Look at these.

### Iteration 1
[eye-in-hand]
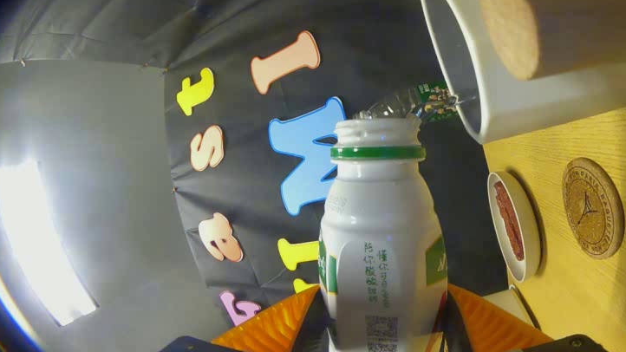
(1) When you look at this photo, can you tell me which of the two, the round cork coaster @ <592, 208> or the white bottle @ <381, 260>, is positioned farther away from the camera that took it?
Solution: The round cork coaster
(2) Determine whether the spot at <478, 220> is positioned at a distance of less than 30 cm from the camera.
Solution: No
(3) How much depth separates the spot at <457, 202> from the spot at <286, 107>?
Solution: 22.0 cm

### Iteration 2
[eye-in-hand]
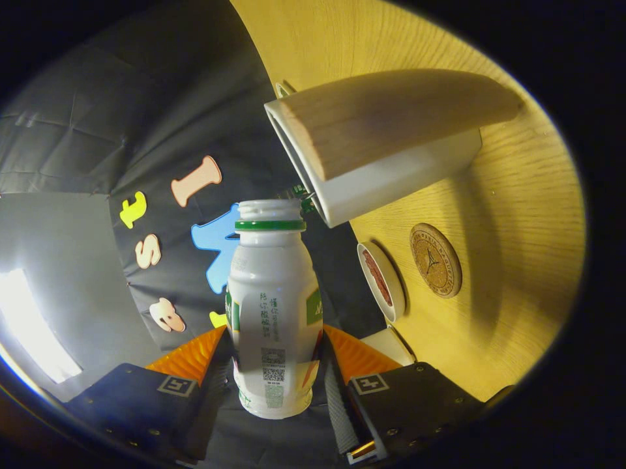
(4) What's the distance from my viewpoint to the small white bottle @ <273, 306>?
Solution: 9.2 cm

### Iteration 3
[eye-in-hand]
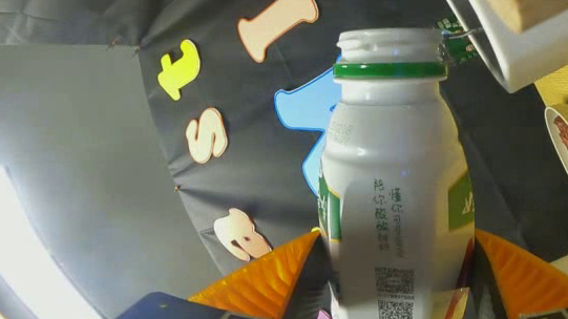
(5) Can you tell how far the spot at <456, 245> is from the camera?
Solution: 10.0 cm
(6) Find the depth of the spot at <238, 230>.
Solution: 116.2 cm

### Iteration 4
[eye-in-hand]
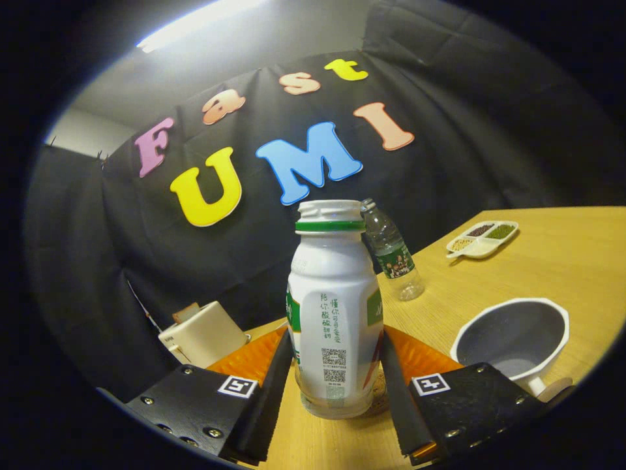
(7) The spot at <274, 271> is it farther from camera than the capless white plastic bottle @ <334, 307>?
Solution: Yes
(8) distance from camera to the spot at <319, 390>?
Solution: 9.7 cm
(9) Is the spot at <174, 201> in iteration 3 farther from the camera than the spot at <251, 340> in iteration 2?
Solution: Yes
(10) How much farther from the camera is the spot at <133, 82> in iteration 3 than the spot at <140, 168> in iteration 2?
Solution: 60.4 cm
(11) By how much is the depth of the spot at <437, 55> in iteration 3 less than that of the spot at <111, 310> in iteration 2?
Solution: 79.5 cm
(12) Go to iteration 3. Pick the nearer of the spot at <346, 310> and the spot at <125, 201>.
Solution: The spot at <346, 310>
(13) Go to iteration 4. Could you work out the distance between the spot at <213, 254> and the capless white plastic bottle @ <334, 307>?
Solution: 72.7 cm
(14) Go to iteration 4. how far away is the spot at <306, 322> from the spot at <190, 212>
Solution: 79.7 cm
